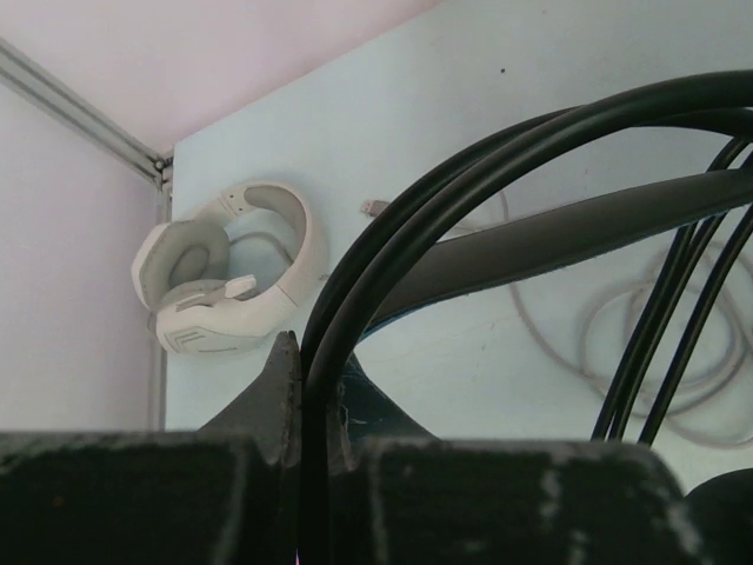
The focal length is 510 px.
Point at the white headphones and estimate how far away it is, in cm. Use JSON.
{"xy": [219, 317], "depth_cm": 46.9}
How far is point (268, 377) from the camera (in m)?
0.107
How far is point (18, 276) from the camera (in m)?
0.543
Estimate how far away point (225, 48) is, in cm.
61.8
